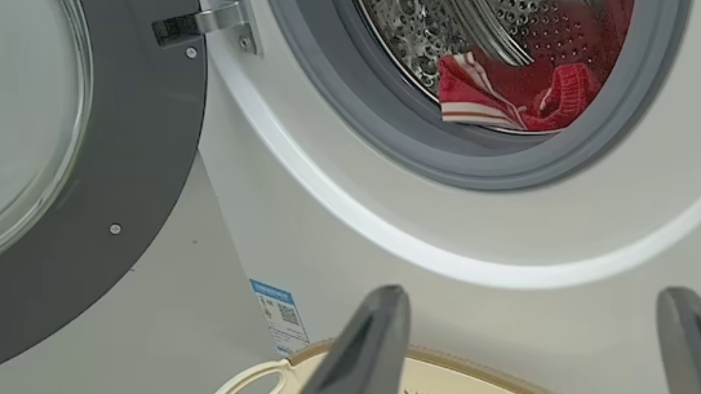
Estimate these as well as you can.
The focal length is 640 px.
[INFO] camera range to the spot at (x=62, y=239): 49.0 cm
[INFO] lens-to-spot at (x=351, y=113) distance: 52.7 cm
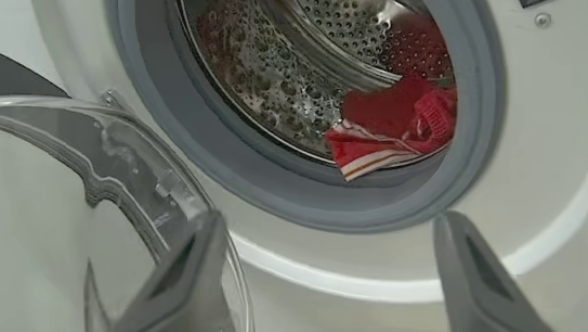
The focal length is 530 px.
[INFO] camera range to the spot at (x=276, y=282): 57.1 cm
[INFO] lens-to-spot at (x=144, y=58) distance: 46.8 cm
